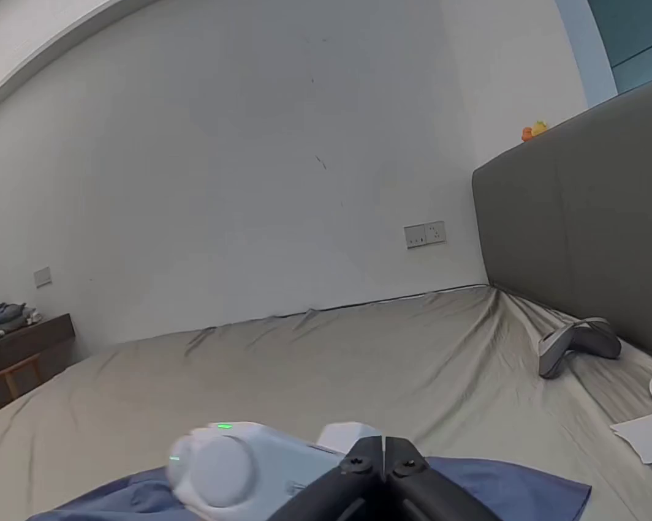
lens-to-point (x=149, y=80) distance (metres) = 1.54
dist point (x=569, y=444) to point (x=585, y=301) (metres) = 0.45
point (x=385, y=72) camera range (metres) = 1.43
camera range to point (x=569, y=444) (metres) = 0.32
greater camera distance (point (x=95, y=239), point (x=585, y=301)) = point (x=95, y=239)
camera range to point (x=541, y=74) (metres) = 0.75
